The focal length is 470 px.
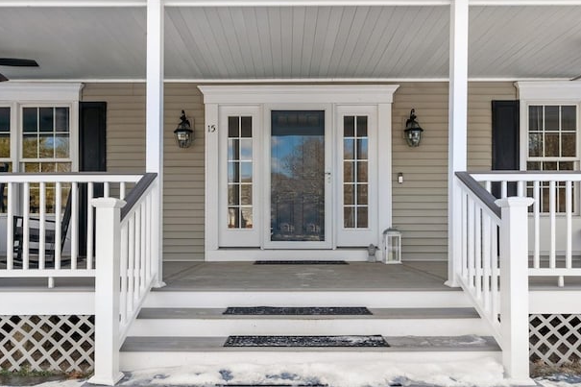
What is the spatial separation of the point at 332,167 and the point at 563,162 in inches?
113

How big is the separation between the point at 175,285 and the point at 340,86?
3.28m

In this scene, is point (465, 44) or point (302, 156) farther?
point (302, 156)

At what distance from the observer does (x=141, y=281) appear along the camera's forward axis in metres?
3.20

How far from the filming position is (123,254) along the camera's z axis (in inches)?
112

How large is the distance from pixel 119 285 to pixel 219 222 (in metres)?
3.00

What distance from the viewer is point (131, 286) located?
115 inches

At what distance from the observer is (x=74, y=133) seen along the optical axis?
5759 mm

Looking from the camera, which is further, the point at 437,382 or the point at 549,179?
the point at 549,179

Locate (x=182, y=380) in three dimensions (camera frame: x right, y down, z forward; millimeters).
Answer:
(-607, 1056, 2624)

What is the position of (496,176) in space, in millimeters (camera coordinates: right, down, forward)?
(1552, -131, 3528)

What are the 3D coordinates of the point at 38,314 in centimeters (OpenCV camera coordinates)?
(-180, 86, 332)

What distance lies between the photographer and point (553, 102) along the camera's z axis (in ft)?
19.0

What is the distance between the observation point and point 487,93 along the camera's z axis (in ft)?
19.2

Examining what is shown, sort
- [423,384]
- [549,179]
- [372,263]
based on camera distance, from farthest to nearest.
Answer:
[372,263] > [549,179] > [423,384]

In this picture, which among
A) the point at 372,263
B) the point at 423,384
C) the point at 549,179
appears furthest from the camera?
the point at 372,263

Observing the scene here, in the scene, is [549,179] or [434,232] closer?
[549,179]

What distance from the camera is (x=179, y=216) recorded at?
5817 mm

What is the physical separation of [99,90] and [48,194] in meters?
1.45

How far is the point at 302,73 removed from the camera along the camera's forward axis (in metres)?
5.52

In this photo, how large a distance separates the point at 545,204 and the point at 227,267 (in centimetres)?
413

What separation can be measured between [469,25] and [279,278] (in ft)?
9.33

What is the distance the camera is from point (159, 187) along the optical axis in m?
3.63
